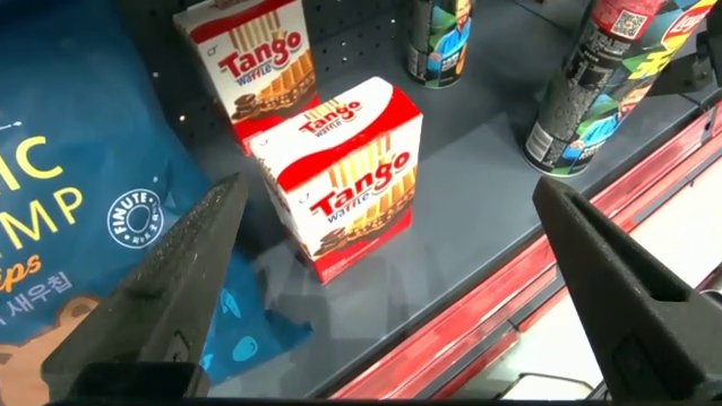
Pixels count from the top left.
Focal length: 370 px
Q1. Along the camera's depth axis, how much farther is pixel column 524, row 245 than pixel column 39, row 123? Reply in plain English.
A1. From the viewpoint, pixel column 524, row 245 is farther than pixel column 39, row 123 by approximately 167 millimetres.

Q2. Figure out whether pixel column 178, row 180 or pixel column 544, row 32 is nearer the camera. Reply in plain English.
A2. The nearer to the camera, of pixel column 544, row 32 and pixel column 178, row 180, is pixel column 178, row 180.

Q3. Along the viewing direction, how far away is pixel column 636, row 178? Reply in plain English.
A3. From the viewpoint of this photo, pixel column 636, row 178 is 395 millimetres away.

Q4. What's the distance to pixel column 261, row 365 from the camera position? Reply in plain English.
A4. From where the picture was taken, pixel column 261, row 365 is about 282 millimetres away.

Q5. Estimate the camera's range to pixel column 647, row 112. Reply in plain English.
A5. In this image, the depth of pixel column 647, row 112 is roughly 430 millimetres.

